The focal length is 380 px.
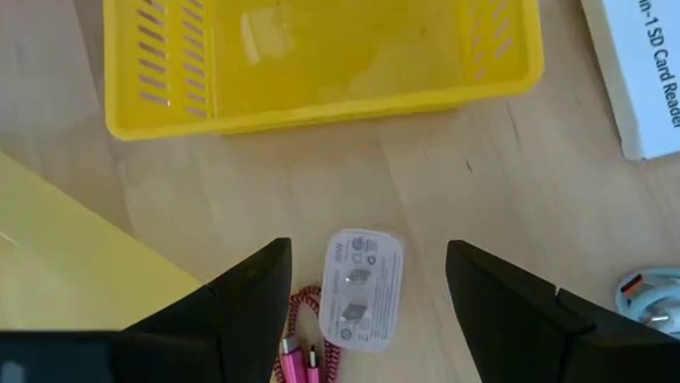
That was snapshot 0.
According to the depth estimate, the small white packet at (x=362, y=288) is 13.5 cm from the camera.
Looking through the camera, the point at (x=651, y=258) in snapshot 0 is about 15.1 cm away.
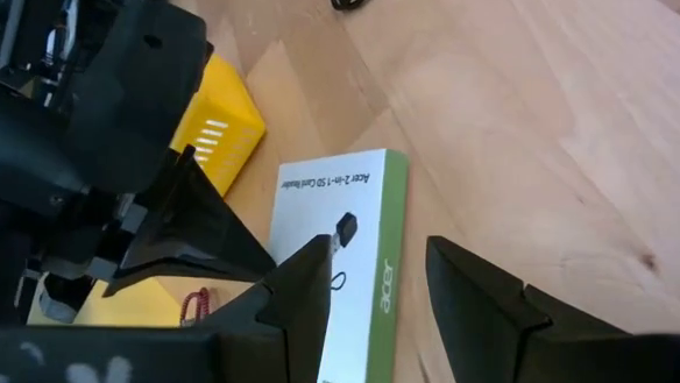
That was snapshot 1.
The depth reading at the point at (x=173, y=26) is 13.0 cm.
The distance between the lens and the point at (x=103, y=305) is 44.2 cm.
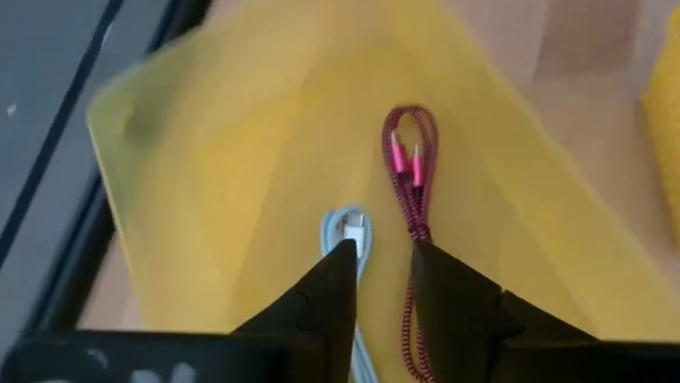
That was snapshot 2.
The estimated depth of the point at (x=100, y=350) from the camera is 3.5 cm.
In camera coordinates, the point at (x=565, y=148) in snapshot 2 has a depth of 20.4 cm.
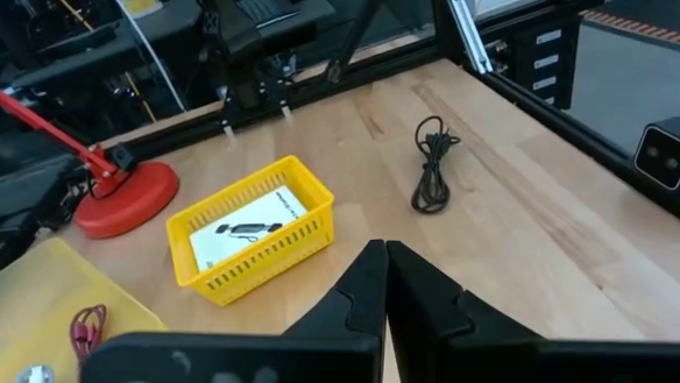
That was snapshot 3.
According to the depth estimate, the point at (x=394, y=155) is 47.7 cm from the camera.
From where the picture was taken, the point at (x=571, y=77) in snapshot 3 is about 71.7 cm away.
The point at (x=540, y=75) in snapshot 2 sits 21.8 cm from the camera.
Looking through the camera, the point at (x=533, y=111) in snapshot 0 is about 16.4 cm away.
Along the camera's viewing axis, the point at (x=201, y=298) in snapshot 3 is 36.9 cm out.
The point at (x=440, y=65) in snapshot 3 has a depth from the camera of 65.9 cm.
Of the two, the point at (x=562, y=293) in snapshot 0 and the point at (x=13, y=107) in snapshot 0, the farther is the point at (x=13, y=107) in snapshot 0.
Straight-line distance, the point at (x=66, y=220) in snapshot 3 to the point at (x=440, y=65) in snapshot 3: 65.5 cm.
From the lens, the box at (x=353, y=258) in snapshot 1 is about 16.8 cm away.
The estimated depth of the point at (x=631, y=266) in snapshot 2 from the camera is 18.2 cm.
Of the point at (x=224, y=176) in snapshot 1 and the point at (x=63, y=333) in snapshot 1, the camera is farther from the point at (x=224, y=176) in snapshot 1.
